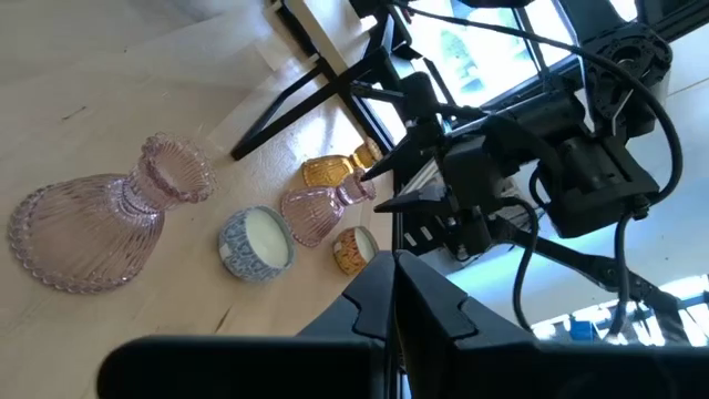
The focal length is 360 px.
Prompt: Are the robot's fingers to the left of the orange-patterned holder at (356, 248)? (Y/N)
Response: N

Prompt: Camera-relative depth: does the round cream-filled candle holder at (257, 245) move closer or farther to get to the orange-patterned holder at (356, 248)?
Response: farther

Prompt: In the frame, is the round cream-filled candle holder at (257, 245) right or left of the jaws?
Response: left

